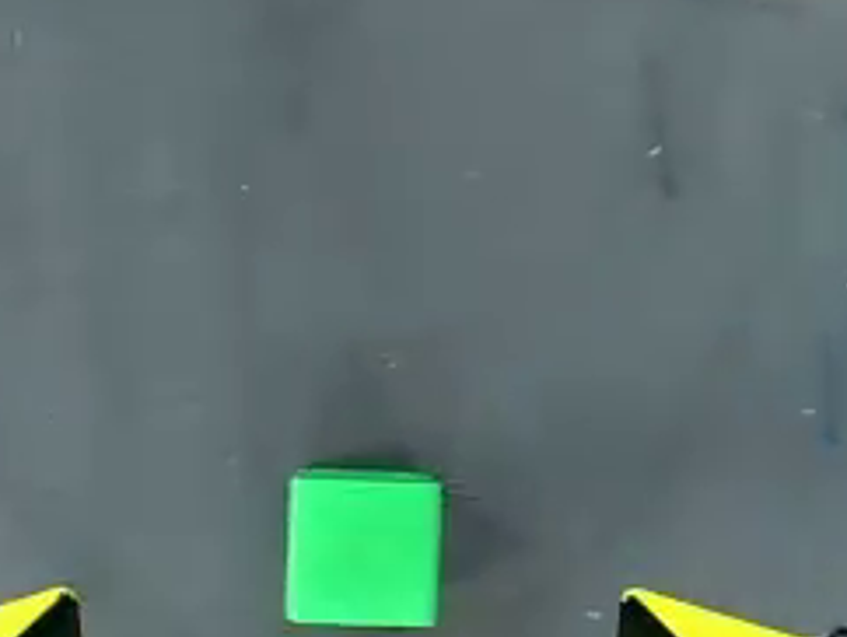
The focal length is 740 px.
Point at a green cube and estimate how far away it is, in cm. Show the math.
Position in the image: (365, 526)
Opposite edges: (288, 546), (439, 546)
Apparent size = 439 - 288 = 151 px
Physical size ≈ 3.0 cm
Distance = focal length * physical size / apparent size = 740 * 3.0 / 151 = 14.7 cm
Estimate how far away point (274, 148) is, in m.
0.18
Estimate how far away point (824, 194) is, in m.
0.19
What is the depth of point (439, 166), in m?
0.18
